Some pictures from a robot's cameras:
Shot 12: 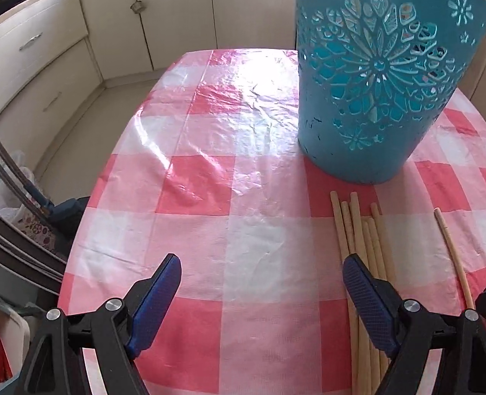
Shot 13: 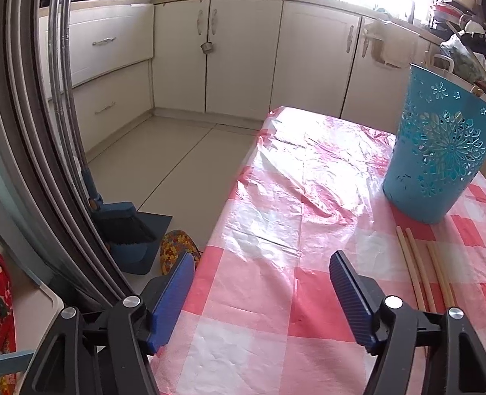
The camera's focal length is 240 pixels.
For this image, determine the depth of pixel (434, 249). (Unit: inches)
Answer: Pixel (434, 249) sits about 7.3 in away.
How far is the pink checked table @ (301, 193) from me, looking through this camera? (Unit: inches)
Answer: 9.4 in from the camera.
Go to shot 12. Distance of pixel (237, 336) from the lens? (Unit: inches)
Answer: Somewhere near 4.5 in.
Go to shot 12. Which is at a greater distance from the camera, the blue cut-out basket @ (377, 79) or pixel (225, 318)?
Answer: Probably pixel (225, 318).
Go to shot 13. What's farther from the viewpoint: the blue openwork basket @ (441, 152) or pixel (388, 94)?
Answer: Pixel (388, 94) is the farther one.
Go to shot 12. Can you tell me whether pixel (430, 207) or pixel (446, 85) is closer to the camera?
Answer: It looks like pixel (446, 85) is nearer.
